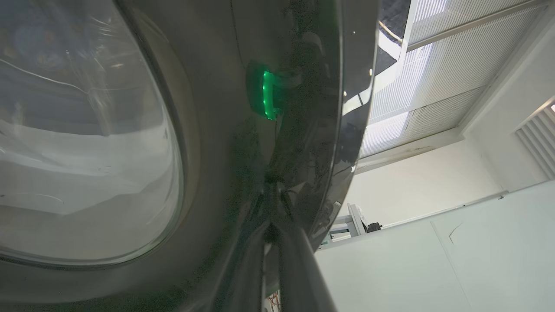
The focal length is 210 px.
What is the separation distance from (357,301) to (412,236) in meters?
0.488

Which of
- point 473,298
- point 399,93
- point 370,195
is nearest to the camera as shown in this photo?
point 473,298

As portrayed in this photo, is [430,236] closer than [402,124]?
Yes

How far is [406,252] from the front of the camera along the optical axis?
47.04 inches

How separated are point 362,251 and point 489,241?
27.17 inches

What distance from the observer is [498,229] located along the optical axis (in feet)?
3.638

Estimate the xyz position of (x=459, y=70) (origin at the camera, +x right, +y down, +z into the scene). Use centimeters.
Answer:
(140.4, -61.5, 155.5)

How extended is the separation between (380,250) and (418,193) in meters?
1.191

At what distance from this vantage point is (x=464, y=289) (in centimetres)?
106.3

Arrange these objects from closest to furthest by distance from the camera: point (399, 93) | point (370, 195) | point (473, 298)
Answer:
1. point (473, 298)
2. point (399, 93)
3. point (370, 195)

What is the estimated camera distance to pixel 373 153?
7.897 ft

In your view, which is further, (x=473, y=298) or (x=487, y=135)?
(x=487, y=135)

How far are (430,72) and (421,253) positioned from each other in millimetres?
1256

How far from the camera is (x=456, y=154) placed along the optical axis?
2.132m

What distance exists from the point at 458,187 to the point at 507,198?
3.303 feet

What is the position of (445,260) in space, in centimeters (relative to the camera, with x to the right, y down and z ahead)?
(94.3, 61.0, 112.9)

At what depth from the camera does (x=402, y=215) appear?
2046 mm

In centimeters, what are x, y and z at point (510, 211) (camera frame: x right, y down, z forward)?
(133.0, 34.4, 111.8)

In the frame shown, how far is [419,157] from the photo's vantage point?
2.230 metres

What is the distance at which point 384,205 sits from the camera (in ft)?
7.013

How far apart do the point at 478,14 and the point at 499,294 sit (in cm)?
158.4

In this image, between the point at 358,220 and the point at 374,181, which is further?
the point at 374,181

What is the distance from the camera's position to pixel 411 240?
1208 mm
